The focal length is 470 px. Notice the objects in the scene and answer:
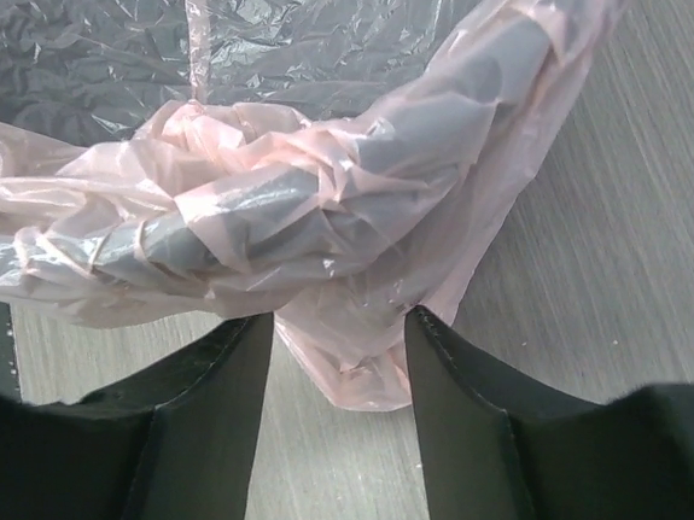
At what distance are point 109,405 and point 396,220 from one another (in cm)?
6.8

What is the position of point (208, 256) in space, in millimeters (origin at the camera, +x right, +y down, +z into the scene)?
(-29, -1, 99)

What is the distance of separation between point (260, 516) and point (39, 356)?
0.213m

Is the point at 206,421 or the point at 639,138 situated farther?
the point at 639,138

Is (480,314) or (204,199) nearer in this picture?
(204,199)

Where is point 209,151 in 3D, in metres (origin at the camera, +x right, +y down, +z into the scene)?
(-0.035, -0.027, 0.119)

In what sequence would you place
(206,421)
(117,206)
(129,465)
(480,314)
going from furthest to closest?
1. (480,314)
2. (117,206)
3. (206,421)
4. (129,465)

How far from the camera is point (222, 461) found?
0.304 feet

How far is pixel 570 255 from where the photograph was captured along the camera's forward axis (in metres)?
0.320

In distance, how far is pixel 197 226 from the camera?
0.310 feet

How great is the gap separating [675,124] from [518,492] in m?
0.354

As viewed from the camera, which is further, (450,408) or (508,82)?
(508,82)

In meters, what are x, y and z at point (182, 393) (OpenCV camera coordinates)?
(-0.027, 0.022, 0.078)

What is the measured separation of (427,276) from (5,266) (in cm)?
11.0

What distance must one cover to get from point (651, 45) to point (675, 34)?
17 mm

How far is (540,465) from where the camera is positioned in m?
0.053

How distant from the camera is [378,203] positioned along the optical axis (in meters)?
0.104

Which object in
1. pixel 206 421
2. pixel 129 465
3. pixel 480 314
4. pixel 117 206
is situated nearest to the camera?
pixel 129 465

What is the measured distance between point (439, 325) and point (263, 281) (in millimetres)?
48

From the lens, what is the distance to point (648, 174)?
1.050 feet

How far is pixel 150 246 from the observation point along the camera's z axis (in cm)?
9.6

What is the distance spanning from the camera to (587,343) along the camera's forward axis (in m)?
0.312

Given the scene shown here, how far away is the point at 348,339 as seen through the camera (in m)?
0.162
